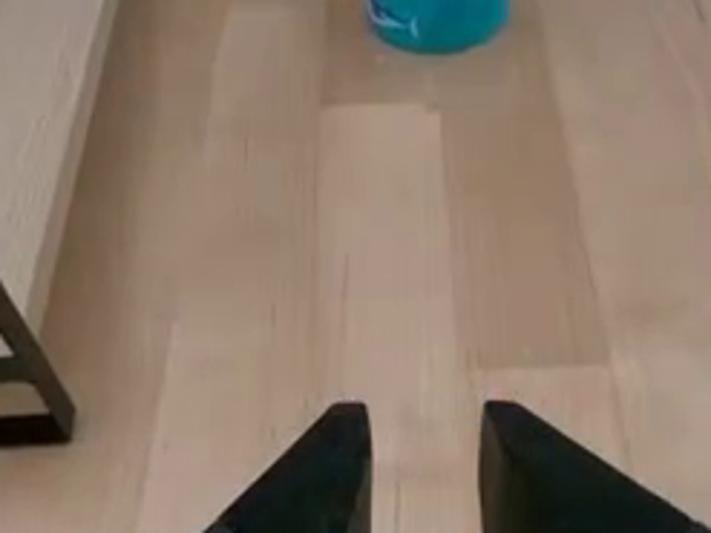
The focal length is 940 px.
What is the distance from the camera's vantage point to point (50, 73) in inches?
13.40

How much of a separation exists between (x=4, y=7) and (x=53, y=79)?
59 mm

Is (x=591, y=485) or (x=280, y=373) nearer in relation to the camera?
(x=591, y=485)

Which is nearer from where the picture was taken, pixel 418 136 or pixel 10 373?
pixel 10 373

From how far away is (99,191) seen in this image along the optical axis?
359 millimetres

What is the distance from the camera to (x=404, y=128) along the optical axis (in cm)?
37.0

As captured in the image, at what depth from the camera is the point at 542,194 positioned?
1.121 ft

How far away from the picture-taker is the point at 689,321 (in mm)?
303

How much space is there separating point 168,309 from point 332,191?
76 mm

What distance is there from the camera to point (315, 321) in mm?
312

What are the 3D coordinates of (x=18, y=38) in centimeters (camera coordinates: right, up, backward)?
(-13.0, 8.8, -35.6)

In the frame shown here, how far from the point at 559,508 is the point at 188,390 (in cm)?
23.5

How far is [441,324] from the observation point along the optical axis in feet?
1.009

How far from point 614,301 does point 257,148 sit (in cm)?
14.9

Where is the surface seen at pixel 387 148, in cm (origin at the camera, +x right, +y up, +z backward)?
(1.2, 4.6, -36.3)

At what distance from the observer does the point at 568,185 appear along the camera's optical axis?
0.344m

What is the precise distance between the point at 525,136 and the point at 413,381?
0.394 feet

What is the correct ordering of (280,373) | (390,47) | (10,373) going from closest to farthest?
(10,373) → (280,373) → (390,47)

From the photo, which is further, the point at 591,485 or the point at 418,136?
the point at 418,136

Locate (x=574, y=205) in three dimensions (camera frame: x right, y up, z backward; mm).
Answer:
(78, 22, -338)

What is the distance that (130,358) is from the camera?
308mm

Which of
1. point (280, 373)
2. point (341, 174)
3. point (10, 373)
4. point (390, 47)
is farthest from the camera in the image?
point (390, 47)

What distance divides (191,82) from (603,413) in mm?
222
